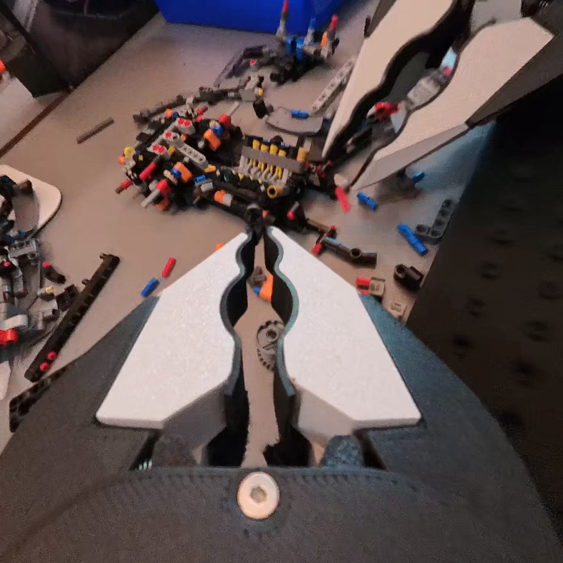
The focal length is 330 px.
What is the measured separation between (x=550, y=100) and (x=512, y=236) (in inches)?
4.17

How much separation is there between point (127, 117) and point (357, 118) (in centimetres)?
29.5

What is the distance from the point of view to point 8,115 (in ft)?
1.444

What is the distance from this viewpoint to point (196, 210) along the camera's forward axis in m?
0.265

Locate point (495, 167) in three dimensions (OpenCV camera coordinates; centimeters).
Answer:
(12.3, -6.7, 19.7)

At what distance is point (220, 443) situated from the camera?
17.8 centimetres

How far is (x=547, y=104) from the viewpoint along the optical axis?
0.208 m

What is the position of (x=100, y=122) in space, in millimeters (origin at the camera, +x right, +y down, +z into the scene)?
(-216, -190, 368)

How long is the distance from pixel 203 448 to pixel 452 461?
0.152 meters

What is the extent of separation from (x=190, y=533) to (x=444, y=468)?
42mm

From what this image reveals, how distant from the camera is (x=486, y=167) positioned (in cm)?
19.9

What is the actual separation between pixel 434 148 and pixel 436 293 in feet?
0.244

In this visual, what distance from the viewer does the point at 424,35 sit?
15.9 cm

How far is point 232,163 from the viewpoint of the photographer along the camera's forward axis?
10.57 inches

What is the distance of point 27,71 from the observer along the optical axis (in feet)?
1.334

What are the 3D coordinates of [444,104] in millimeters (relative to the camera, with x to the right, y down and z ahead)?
(78, -86, 161)

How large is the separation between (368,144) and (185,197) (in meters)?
0.150

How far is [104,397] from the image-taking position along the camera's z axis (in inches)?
2.61
